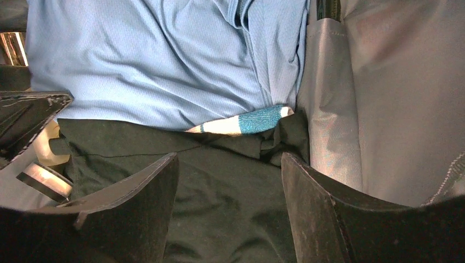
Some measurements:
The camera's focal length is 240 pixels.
Query: From the tips of the fingers, how far forward along the approach axis is the white-and-teal sock located at <247, 122>?
1: 12.8 centimeters
2: 7.7 centimeters
Result: 2
Query: Is the gripper going to be short of the black garment located at <220, 197> even after moving 8 centimeters in the direction it points?
1: Yes
2: No
Result: 2
Query: How much do the fingers need to go left or right to get in line with the white-and-teal sock located at <247, 122>?
1: 2.3 centimeters left
2: 2.3 centimeters right
Result: 2
Query: Where does the black garment located at <220, 197> sit laterally compared with the fingertips? In cm, please.
Result: 0.6 centimeters left
